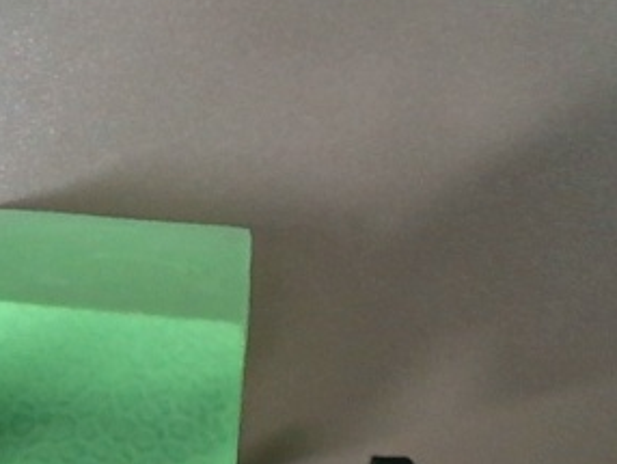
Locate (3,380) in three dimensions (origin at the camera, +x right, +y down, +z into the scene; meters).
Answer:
(-0.049, 0.024, 0.129)

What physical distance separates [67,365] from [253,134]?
0.071 m

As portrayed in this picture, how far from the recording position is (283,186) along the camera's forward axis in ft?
0.601

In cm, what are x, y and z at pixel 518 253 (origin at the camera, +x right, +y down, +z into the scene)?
(4.4, 0.4, 18.9)

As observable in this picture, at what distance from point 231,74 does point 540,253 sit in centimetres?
7.6

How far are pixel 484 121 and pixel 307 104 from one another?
3.7 centimetres

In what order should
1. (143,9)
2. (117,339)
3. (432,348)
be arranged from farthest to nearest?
(432,348) > (143,9) > (117,339)

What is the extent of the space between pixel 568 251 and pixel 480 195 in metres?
0.022

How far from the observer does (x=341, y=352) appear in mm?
194

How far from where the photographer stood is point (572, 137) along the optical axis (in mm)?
183

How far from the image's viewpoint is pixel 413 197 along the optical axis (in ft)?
0.607

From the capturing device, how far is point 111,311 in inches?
5.04

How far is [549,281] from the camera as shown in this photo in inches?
7.51

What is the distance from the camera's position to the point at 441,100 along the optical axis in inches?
7.07

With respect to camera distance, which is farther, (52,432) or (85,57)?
(85,57)

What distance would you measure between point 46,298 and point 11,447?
25 mm

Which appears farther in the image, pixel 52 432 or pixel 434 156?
pixel 434 156

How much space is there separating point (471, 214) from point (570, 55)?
3.8cm

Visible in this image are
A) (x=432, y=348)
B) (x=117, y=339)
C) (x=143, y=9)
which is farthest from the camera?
(x=432, y=348)

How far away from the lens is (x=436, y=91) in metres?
0.179

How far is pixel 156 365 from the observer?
13.0cm

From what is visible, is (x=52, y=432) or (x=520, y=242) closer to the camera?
(x=52, y=432)

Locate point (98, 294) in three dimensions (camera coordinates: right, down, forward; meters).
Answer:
(-0.035, 0.010, 0.135)
